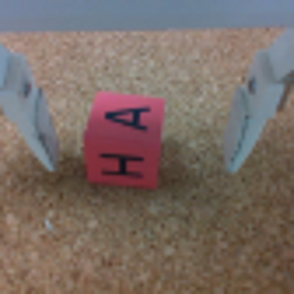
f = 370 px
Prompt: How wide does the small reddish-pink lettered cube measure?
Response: Approx. 3.3 centimeters

